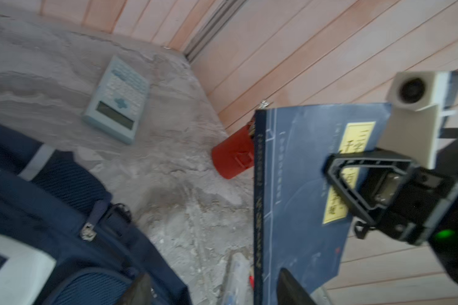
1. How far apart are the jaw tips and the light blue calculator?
around 31.8 cm
